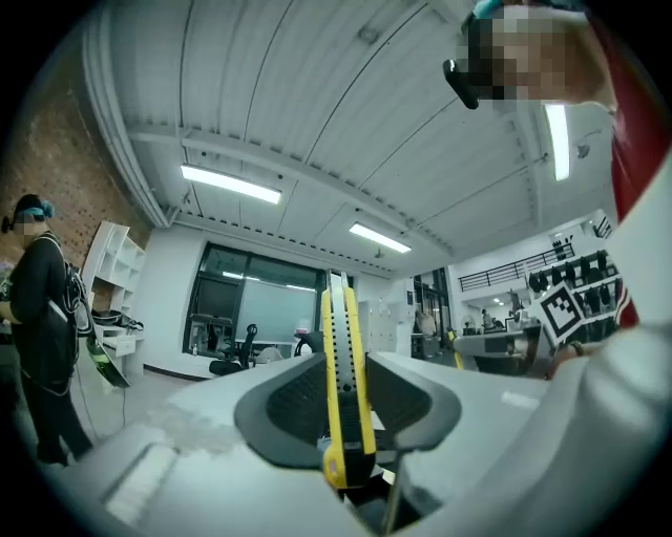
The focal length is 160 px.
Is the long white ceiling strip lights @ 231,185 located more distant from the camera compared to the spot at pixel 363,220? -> No.
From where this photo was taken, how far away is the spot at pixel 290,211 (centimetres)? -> It's roughly 233.3 centimetres from the lens.
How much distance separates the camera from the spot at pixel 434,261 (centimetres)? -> The depth is 342.8 centimetres.
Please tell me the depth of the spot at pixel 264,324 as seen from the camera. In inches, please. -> Roughly 113.6 inches from the viewpoint.
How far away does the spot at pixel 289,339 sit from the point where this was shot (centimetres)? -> Roughly 304.8 centimetres.
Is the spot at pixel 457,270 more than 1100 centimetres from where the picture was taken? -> No.
